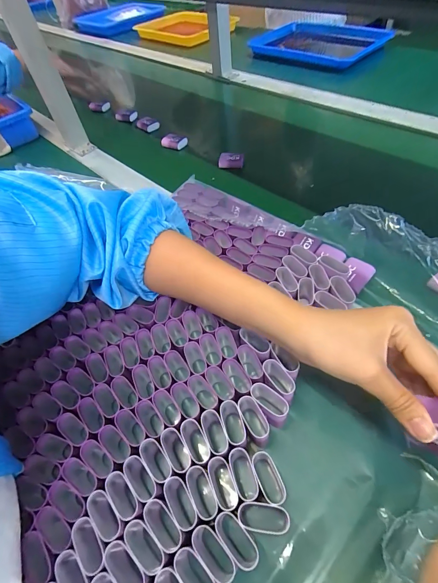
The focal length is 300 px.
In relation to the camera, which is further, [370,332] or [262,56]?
[262,56]

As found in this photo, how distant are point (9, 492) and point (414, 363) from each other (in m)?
0.296

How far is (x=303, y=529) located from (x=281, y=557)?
2.5 cm

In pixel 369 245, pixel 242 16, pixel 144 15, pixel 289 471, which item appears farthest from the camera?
pixel 144 15

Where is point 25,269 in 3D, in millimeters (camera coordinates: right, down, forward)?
(-144, -16, 224)

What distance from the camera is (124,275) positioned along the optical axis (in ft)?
0.941

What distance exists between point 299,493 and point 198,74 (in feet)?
3.283

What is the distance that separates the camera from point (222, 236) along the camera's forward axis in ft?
1.237

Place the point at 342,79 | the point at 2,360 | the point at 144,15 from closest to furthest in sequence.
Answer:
the point at 2,360, the point at 342,79, the point at 144,15

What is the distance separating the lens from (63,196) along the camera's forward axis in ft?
0.808

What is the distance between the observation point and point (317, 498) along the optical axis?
24.2 centimetres

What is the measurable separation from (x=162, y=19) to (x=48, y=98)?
2.983ft

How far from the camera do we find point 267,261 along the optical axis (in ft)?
1.114

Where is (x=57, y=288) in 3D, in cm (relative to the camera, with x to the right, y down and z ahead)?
(-13.3, -0.2, 24.9)

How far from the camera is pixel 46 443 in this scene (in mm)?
261

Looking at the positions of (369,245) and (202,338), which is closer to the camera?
(202,338)

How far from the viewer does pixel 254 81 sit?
2.501 ft

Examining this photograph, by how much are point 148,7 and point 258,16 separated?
46.3 centimetres

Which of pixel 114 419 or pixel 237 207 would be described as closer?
pixel 114 419

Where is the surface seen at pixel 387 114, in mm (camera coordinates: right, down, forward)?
(325, -342, 579)

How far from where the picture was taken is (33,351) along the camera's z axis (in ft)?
1.030

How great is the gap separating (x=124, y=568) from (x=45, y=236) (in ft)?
0.815

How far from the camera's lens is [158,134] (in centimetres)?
67.5
